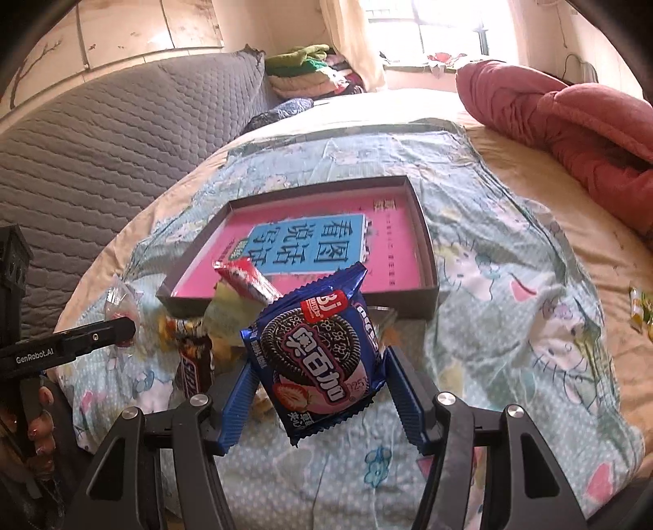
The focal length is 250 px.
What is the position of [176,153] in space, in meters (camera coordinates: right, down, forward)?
(-0.550, -0.496, 0.726)

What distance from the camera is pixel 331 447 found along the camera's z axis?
140 mm

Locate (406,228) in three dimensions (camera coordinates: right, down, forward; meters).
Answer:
(0.098, -0.067, 0.282)

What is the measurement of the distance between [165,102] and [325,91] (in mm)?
1207

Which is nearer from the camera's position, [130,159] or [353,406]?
[353,406]

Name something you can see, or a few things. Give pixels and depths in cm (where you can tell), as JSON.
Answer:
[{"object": "red quilt", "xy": [571, 118]}, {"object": "blue Oreo biscuit packet", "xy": [323, 363], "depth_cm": 9.3}, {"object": "big bed", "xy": [520, 168], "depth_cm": 35.6}, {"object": "dark shallow pink-lined box", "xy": [429, 245], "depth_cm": 21.7}]

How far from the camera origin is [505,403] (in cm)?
12.6

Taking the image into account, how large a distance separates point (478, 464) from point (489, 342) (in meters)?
0.095

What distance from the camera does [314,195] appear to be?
0.372 metres

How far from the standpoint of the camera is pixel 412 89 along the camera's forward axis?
1.224 m

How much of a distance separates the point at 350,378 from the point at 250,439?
0.115 m

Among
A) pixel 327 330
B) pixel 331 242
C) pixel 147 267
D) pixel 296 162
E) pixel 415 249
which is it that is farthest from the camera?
pixel 296 162

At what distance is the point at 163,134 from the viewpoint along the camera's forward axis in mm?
653

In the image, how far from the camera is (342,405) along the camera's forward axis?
9.4cm

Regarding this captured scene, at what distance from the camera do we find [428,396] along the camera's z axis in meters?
0.073

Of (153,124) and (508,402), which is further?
(153,124)

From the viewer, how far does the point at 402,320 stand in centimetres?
20.1

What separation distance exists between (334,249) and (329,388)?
0.677ft
